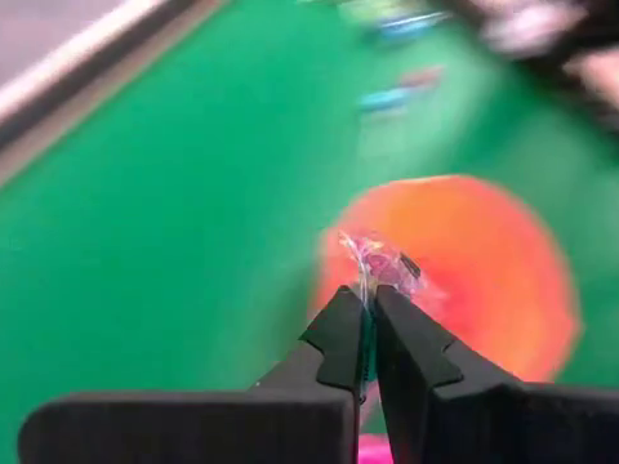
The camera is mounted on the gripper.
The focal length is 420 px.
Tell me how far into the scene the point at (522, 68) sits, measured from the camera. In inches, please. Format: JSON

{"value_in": 21.1}

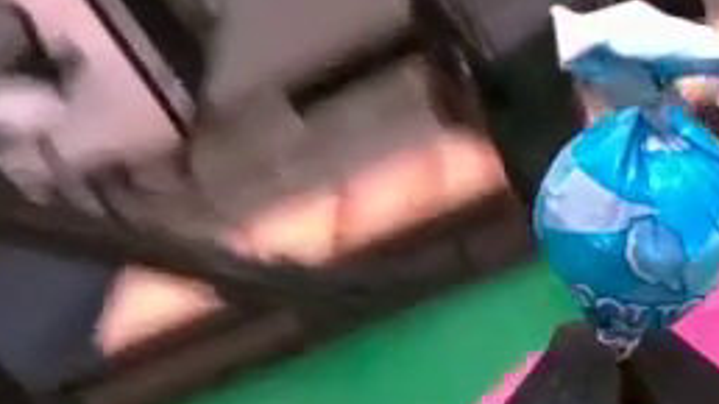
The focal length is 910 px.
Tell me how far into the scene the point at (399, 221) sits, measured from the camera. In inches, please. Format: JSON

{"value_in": 23.9}

